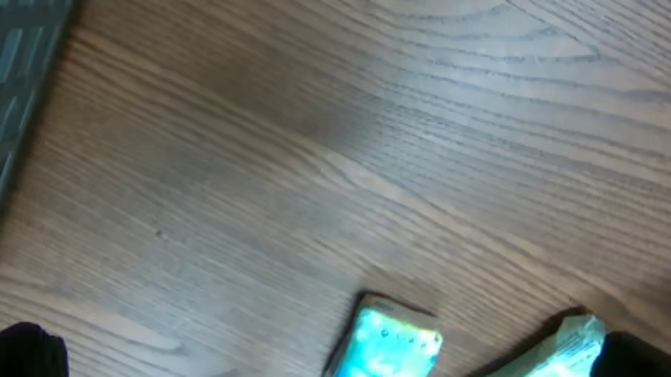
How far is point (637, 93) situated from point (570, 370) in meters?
0.17

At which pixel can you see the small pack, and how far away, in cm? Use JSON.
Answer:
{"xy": [383, 364], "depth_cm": 34.6}

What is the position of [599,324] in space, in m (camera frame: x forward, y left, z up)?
(0.351, -0.162, -0.084)

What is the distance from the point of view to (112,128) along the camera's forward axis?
333 mm

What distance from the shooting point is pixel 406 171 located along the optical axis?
342 mm

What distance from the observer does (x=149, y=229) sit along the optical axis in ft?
1.15

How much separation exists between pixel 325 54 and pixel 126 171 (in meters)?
0.14

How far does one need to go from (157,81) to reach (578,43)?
0.25 m

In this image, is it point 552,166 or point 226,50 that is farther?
point 552,166

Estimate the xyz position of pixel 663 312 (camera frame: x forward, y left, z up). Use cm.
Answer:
(37.0, -21.2, -8.0)

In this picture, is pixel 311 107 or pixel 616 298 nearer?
pixel 311 107

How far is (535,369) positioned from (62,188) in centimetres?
31.3

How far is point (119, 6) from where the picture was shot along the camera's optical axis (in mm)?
314

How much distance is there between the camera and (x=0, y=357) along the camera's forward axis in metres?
0.08

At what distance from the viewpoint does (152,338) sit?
37.2 cm

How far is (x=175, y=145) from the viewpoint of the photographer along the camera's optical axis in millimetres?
336

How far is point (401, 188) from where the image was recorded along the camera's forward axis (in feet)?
1.13

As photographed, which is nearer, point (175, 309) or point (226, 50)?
point (226, 50)
